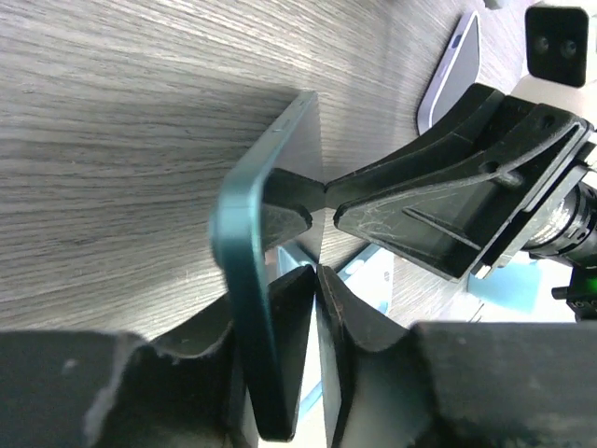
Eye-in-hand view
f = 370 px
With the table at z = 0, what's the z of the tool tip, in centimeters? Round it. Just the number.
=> 4
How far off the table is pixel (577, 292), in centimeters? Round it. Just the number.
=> 14
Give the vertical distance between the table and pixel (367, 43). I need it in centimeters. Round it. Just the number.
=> 0
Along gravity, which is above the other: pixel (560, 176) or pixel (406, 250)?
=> pixel (560, 176)
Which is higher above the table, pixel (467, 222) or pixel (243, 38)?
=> pixel (467, 222)
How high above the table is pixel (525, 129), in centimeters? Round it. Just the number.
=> 10
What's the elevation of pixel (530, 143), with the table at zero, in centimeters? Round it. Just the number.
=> 10
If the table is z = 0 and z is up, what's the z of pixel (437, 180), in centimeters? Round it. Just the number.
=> 7
